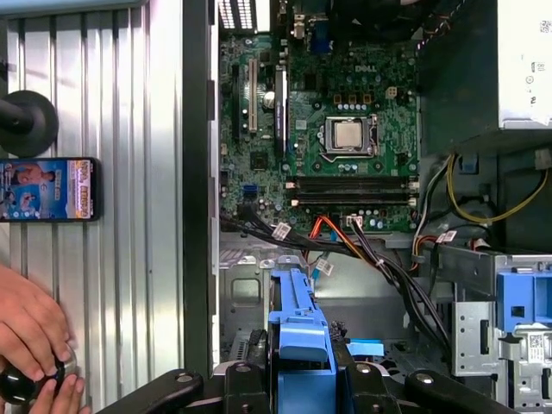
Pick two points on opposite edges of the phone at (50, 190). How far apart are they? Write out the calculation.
True size ≈ 7.8 cm
Opposite edges: (50, 158), (50, 221)
Size in pixels = 221 − 158 = 63 px
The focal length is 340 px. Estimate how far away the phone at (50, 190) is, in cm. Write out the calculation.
Distance = focal length × true size ÷ size in pixels = 340 × 7.8 ÷ 63 = 42.1 cm
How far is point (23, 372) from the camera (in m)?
0.38
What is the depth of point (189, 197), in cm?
25.9
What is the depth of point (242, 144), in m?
0.42
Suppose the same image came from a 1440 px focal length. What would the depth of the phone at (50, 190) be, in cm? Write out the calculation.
Distance = focal length × true size ÷ size in pixels = 1440 × 7.8 ÷ 63 = 178.3 cm
